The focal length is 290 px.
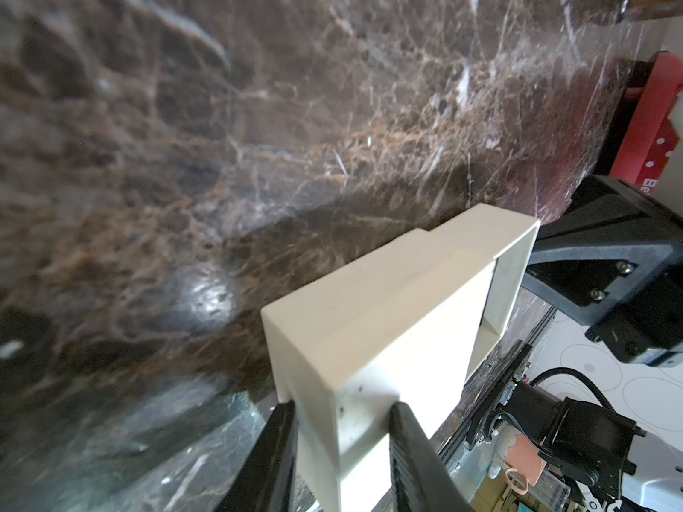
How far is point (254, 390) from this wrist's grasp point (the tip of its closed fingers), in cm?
3.0

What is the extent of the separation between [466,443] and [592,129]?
1.298 feet

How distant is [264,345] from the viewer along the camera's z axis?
9.4 cm

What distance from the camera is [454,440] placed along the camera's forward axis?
0.363 m

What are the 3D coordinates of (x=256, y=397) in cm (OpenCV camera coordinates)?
(-3.0, 4.6, 10.0)

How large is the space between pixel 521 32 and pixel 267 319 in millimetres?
168

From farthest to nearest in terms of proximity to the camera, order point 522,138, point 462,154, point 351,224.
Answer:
point 522,138
point 462,154
point 351,224

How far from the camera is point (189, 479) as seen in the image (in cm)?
9.1

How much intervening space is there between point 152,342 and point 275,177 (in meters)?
0.049

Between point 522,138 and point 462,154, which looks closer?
point 462,154

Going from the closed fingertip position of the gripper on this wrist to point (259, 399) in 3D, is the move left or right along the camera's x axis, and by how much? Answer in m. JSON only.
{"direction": "left", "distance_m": 0.028}

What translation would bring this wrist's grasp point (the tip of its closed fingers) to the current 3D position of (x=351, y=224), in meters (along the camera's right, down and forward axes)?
(0.004, -0.061, 0.007)

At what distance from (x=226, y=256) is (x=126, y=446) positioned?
0.053 m

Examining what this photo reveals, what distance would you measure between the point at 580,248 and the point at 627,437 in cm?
34.4

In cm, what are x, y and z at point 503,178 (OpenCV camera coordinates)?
(10.3, -4.6, 18.3)

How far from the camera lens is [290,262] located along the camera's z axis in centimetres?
8.9

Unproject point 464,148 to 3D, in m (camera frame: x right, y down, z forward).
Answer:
(0.059, -0.048, 0.138)

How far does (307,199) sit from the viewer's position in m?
0.086

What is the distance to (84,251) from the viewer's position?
0.179 ft

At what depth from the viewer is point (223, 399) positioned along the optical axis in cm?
9.0

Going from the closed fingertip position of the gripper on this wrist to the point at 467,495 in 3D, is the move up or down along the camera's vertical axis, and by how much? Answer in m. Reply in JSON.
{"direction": "down", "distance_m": 0.481}

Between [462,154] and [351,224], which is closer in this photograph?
[351,224]

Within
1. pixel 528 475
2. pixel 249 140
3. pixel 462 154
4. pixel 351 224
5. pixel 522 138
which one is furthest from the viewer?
pixel 528 475

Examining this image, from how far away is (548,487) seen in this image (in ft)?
2.210

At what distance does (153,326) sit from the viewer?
2.68 inches

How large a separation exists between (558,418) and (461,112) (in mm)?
441

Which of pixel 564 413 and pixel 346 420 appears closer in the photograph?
pixel 346 420
